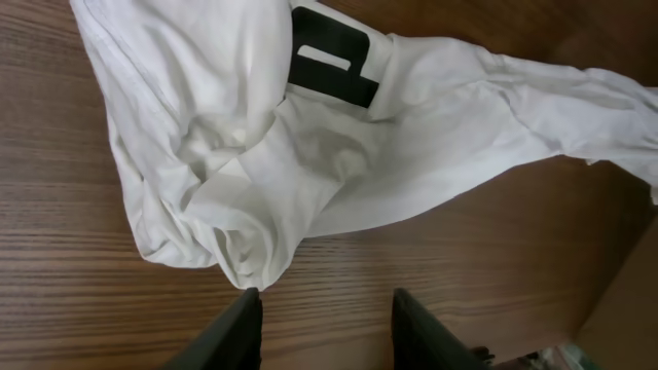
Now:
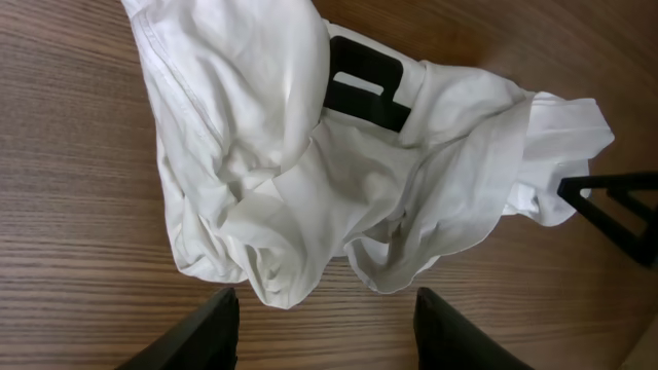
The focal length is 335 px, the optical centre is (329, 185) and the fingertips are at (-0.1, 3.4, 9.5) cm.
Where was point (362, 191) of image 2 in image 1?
[333, 168]
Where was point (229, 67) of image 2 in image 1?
[182, 38]
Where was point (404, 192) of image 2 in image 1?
[377, 167]
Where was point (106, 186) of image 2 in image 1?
[54, 170]
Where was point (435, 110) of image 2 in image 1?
[406, 84]
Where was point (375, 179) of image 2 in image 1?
[346, 155]
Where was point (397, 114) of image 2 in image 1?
[365, 89]
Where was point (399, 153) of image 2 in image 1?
[369, 128]
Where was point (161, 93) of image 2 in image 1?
[107, 66]
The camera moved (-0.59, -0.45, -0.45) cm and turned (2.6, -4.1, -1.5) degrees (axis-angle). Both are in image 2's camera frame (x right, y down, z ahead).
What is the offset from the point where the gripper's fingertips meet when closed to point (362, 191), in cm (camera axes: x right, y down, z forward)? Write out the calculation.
Match in image 1: (333, 168)
Lens distortion: small
Without the rotation = (333, 168) rotated by (-2.6, 4.1, 1.5) degrees = (357, 184)
Parallax in y = 184 - 191 = -7 px, too small to triangulate
Depth by eye ≈ 24.5 cm
Right of the camera = (x - centre x) · depth / focal length = (362 - 329) · 24.5 / 335 = 2.4 cm
Down from the camera = (y - centre y) · depth / focal length = (191 - 185) · 24.5 / 335 = 0.4 cm
From the fingertips = (right, down, depth) - fingertips = (2.4, 0.4, 24.5) - (-0.1, 3.4, 9.5) = (2.5, -3.0, 15.0) cm
Between the fingers? no
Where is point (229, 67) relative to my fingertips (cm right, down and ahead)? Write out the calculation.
Match in image 1: (182, 38)
Lens distortion: small, but there's too little parallax to triangulate reliably
Depth by eye ≈ 18.0 cm
Right of the camera = (x - centre x) · depth / focal length = (229 - 329) · 18.0 / 335 = -5.4 cm
Down from the camera = (y - centre y) · depth / focal length = (67 - 185) · 18.0 / 335 = -6.3 cm
From the fingertips = (right, down, depth) - fingertips = (-5.4, -6.3, 18.0) - (-0.1, 3.4, 9.5) = (-5.3, -9.7, 8.5) cm
Between the fingers? no
